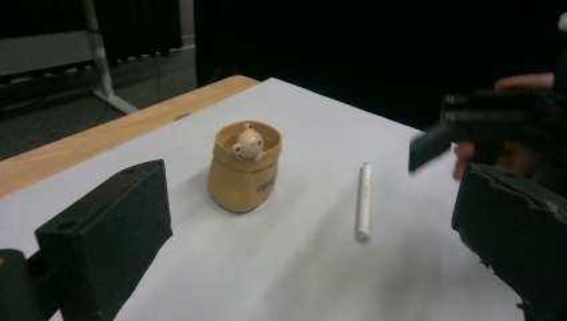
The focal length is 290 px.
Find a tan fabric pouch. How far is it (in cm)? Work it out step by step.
Pixel: (241, 183)
Endpoints: (211, 160), (277, 172)
Span in the image = √((277 − 211)² + (172 − 160)²) = 67 px
Real span ≈ 7.4 cm
Distance = focal length × real span ÷ span in the image = 290 × 7.4 ÷ 67 = 32.0 cm
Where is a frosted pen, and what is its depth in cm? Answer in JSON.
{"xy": [363, 202], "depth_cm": 36.1}
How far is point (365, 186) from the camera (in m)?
0.386
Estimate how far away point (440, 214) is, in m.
0.379
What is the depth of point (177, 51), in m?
2.545
